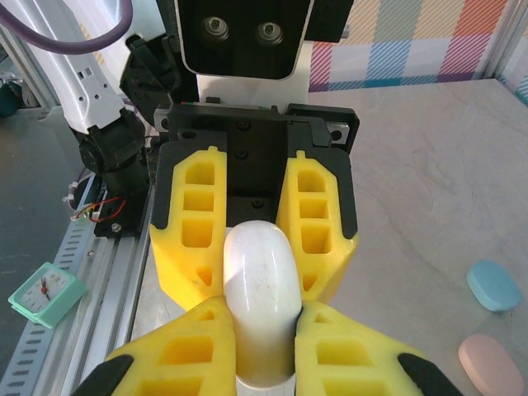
In this photo, is the pale blue oval pebble @ [492, 285] on the right or the left side of the gripper? Answer: right
To be placed on the pale blue oval pebble @ [492, 285], does the pink oval pebble @ [488, 365] have to go down or up in the frame? Answer: up
Does shifting the gripper leftward increase its distance from the pink oval pebble @ [488, 365]? Answer: yes
